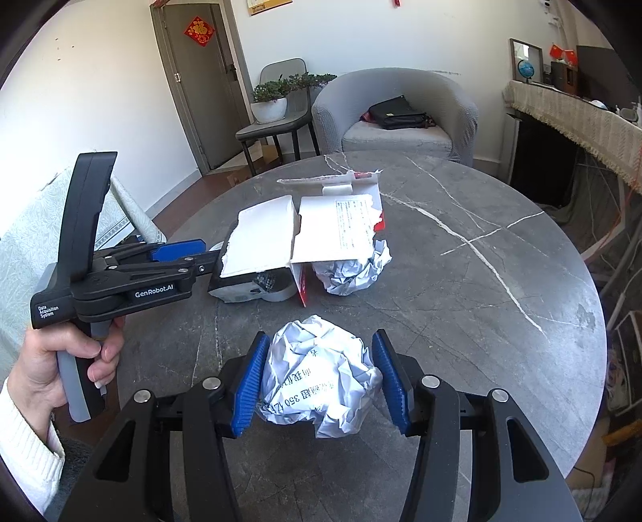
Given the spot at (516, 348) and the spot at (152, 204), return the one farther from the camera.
spot at (152, 204)
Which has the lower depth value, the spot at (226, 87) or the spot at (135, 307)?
spot at (135, 307)
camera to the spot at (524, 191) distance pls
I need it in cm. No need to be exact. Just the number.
103
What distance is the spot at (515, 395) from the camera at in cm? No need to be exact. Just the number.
9
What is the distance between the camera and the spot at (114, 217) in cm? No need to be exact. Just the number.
49
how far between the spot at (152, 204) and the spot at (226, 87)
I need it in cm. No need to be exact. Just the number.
149
